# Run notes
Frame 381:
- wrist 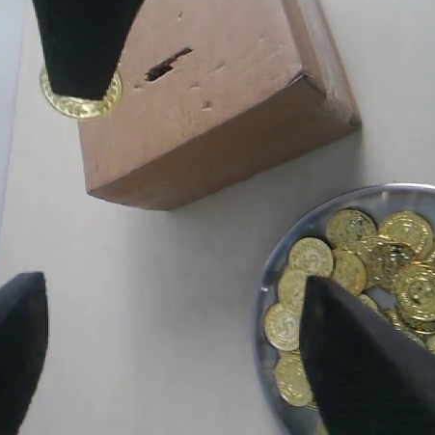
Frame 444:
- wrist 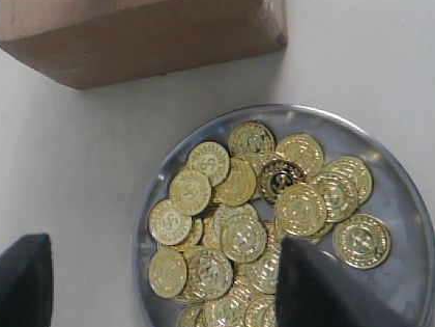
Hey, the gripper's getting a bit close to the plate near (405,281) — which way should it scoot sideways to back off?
left
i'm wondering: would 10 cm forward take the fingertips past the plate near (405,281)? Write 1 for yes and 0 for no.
0
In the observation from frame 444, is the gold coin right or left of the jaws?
right
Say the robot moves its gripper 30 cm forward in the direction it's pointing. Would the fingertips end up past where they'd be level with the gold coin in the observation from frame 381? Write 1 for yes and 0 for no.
1
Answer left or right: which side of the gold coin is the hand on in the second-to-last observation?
left
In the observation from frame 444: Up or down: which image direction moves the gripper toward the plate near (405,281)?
down
